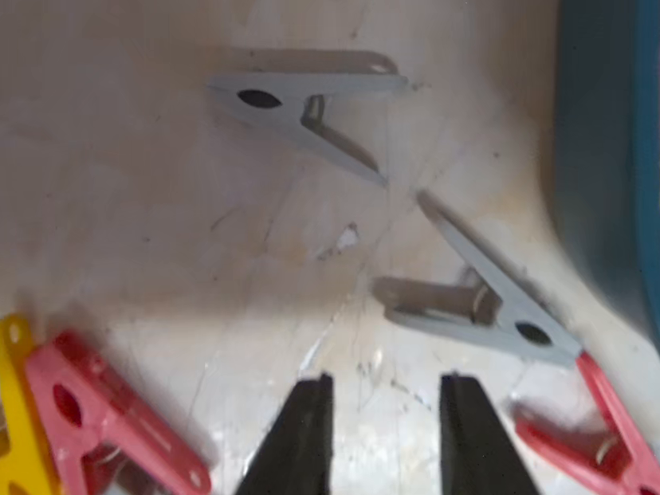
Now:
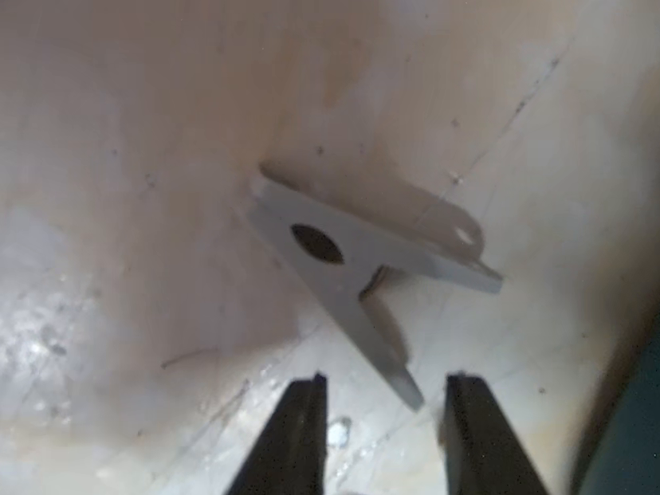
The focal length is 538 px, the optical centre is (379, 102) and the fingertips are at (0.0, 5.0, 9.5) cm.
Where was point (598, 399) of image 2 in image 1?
[544, 146]
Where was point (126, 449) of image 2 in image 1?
[211, 291]
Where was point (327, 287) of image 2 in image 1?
[284, 126]
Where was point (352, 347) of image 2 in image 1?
[331, 166]
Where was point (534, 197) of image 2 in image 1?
[418, 20]
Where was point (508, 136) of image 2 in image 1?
out of view
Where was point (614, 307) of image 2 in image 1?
[525, 70]
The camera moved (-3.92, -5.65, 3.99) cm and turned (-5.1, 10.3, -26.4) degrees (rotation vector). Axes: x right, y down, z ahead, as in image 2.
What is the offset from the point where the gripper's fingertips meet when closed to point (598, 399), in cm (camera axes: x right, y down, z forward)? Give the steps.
In image 1: (544, 146)
Lens distortion: small
With the camera's turn undone = (544, 146) rotated by (5.1, -10.3, 26.4) degrees = (421, 143)
Shift in y = 143 - 399 = -256 px
Pixels from centre = 143 - 102 = 41 px
Depth = (focal length * move down - pixels from centre * move ahead) / shift = (538 * (-5.65) - 41 * 3.99) / (-256) = (-3039.7 - 163.59) / (-256) = -3203.29 / (-256) = 12.5 cm
Right of the camera ≈ 5.1 cm
Down from the camera ≈ 6.5 cm
From the fingertips = (right, down, depth) - fingertips = (5.1, 6.5, 12.5) - (0.0, 5.0, 9.5) = (5.1, 1.5, 3.0) cm
Between the fingers? no
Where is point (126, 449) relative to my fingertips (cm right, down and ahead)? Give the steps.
In image 1: (211, 291)
Lens distortion: small
With the camera's turn undone = (211, 291) rotated by (5.1, -10.3, 26.4) degrees = (43, 132)
Shift in y = 132 - 449 = -317 px
Pixels from centre = 132 - 102 = 30 px
Depth = (focal length * move down - pixels from centre * move ahead) / shift = (538 * (-5.65) - 30 * 3.99) / (-317) = (-3039.7 - 119.7) / (-317) = -3159.4 / (-317) = 10.0 cm
Right of the camera ≈ -4.7 cm
Down from the camera ≈ 6.0 cm
From the fingertips = (right, down, depth) - fingertips = (-4.7, 6.0, 10.0) - (0.0, 5.0, 9.5) = (-4.7, 1.0, 0.5) cm
Between the fingers? maybe
